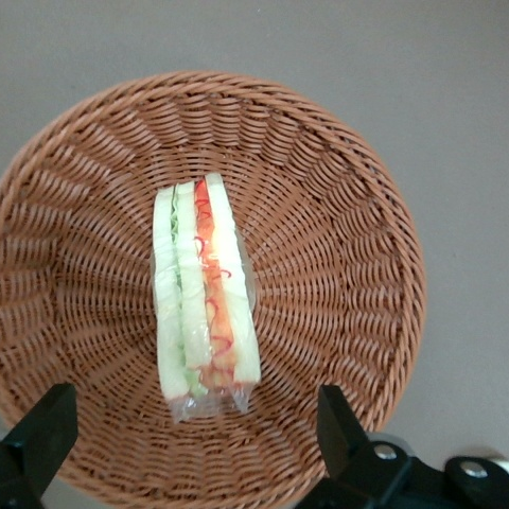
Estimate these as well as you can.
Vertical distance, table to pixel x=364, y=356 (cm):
4
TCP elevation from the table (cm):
16
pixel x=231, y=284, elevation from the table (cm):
10
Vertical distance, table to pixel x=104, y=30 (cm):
0
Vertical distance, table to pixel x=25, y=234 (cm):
4
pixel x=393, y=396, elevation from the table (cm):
6
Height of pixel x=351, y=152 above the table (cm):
6
